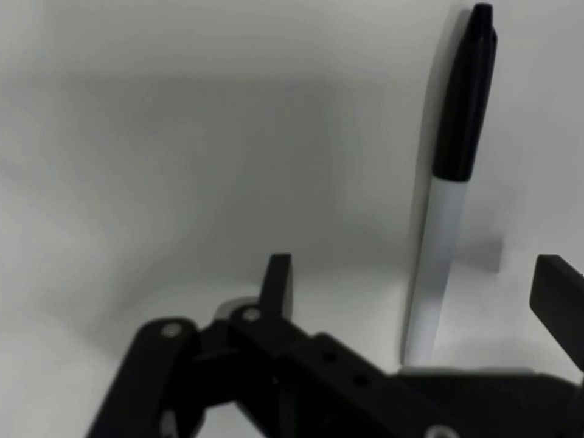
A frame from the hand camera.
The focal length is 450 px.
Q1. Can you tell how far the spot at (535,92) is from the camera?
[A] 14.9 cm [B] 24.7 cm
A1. A

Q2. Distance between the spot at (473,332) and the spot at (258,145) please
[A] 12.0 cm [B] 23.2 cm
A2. A

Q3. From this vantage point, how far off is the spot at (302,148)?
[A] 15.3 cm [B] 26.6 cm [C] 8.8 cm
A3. A

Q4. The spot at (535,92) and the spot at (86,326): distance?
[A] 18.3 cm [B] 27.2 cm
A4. A

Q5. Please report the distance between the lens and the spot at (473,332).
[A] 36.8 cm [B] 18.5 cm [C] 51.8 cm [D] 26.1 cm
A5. B

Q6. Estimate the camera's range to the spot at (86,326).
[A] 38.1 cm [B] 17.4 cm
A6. B

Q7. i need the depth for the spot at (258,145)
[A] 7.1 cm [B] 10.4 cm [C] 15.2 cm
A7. C

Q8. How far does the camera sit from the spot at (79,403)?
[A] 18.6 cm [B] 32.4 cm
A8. A

